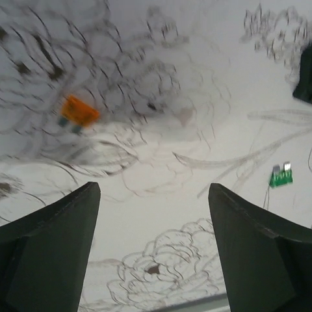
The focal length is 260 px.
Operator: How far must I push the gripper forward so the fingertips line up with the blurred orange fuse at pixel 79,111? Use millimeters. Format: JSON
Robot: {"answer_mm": 29}
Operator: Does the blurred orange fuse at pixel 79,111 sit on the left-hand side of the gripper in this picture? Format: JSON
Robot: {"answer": true}
